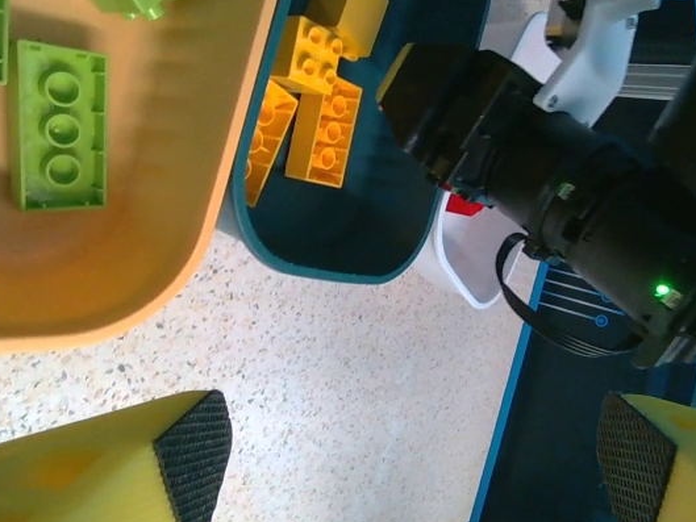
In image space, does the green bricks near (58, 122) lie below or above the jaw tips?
above
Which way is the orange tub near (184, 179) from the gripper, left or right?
left
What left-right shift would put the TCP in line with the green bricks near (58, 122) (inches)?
left 5.5 inches
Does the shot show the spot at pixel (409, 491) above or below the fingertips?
below
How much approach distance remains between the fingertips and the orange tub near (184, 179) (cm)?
12.7 centimeters
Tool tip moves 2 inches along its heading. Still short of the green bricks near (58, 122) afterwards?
yep
